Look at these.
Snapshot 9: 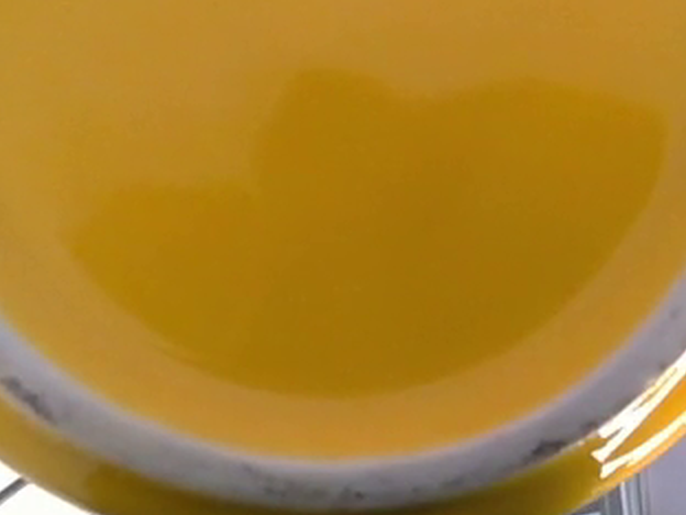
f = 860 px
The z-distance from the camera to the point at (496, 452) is 7.0 centimeters.
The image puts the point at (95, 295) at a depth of 8.0 centimeters.
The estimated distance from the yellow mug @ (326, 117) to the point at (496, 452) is 3.4 centimeters.
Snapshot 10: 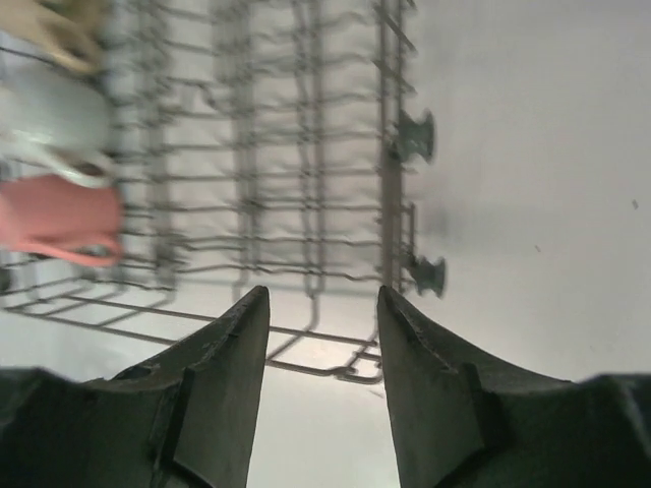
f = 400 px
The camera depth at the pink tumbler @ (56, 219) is 41.0 centimeters.
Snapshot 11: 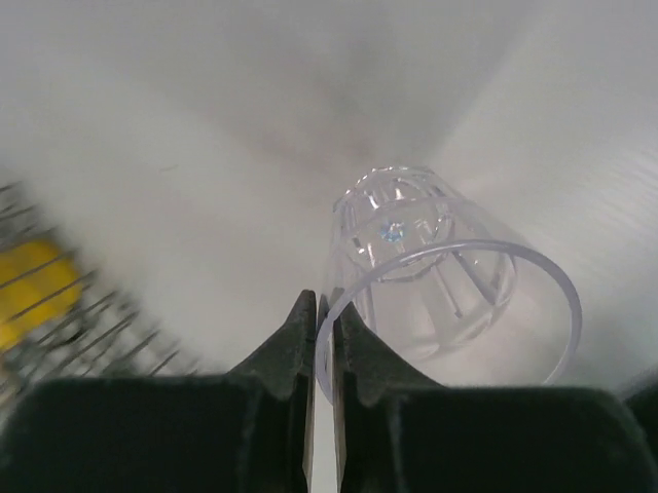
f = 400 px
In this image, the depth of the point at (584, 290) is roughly 25.5 centimeters.
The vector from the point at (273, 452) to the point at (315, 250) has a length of 25.9 centimeters.
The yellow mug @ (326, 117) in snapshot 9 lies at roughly 8.0 centimeters from the camera.
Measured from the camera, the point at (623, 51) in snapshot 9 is 7.8 centimeters away.
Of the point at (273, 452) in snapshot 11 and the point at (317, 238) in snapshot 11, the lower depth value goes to the point at (273, 452) in snapshot 11.
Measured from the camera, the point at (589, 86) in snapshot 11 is 20.9 centimeters away.
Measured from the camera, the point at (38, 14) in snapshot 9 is 8.4 centimeters away.
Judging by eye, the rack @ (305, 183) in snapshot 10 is 35.4 centimeters from the camera.
